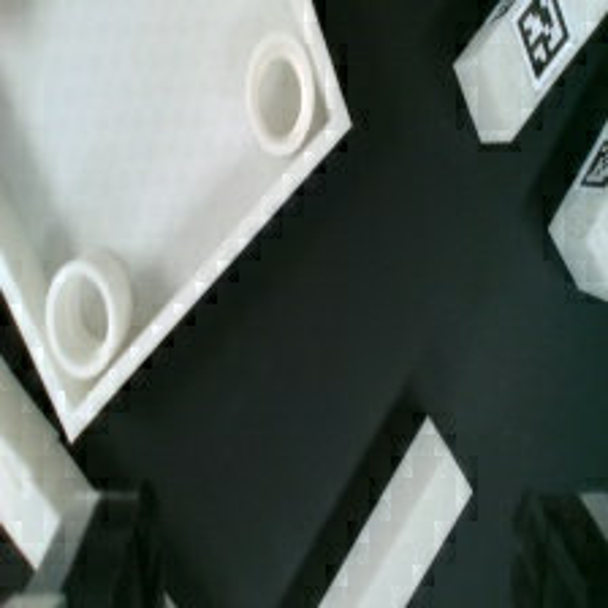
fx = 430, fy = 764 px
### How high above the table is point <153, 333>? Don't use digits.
Twenty-seven millimetres

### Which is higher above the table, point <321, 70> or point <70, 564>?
Point <70, 564>

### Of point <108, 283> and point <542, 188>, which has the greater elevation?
Point <108, 283>

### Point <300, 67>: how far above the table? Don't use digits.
Twenty-six millimetres

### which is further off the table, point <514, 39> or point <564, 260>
Point <514, 39>

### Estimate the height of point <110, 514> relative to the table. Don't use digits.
One hundred sixty-five millimetres

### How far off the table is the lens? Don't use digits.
Two hundred thirty-nine millimetres

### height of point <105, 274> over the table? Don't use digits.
Twenty-one millimetres

